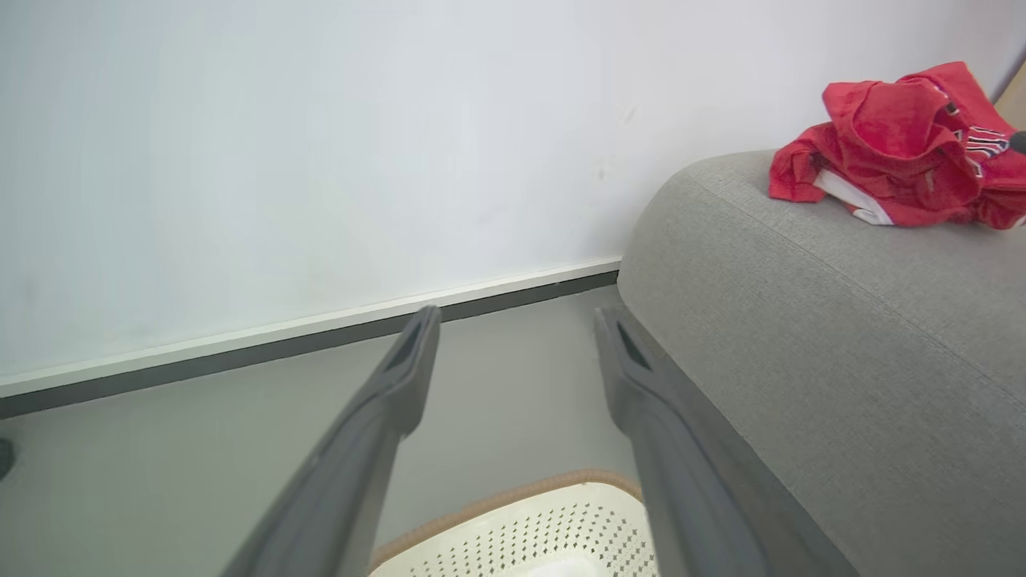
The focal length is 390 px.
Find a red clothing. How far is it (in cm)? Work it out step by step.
Pixel: (914, 135)
Endpoints: (897, 224), (901, 78)
Span in pixels = √((901 − 897)² + (224 − 78)²) = 146 px
True span ≈ 13.9 cm
Distance from the camera = focal length × true span / span in pixels = 390 × 13.9 / 146 = 37.1 cm
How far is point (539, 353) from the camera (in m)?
0.684
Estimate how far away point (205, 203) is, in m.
0.444
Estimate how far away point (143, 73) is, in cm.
35.2
